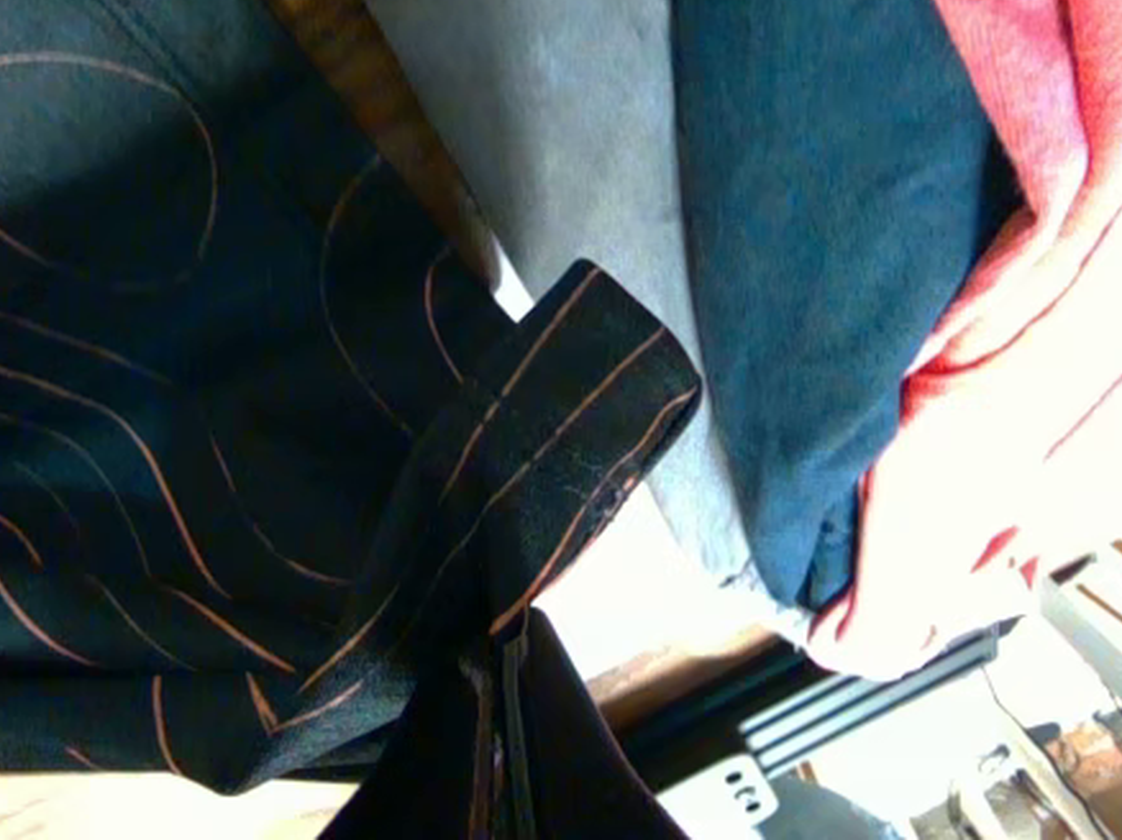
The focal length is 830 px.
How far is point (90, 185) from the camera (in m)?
0.137
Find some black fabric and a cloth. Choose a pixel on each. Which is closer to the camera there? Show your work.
Black fabric: at (849, 190), depth ≈ 12.4 cm
Cloth: at (144, 457), depth ≈ 16.4 cm
Comparison: 12.4 < 16.4
Closer to the camera: black fabric
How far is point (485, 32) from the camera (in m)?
0.126
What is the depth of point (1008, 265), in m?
0.120
